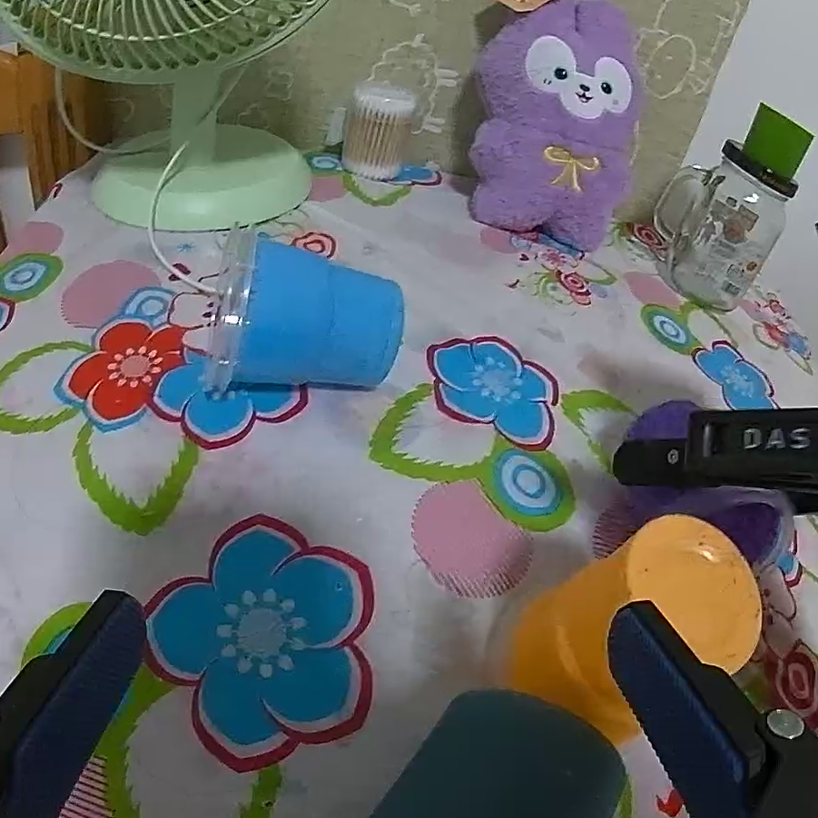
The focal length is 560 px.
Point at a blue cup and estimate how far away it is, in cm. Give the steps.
Position in the image: (300, 317)
Endpoints: (219, 308), (401, 338)
Size in pixels = √((401 - 219)² + (338 - 308)²) = 184 px
Physical size ≈ 8.0 cm
Depth = focal length · physical size / size in pixels = 560 · 8.0 / 184 = 24.3 cm
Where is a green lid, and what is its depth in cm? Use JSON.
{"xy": [778, 144], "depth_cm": 30.3}
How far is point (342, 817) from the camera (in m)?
0.151
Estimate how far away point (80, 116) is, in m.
0.381
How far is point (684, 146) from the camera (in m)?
0.438
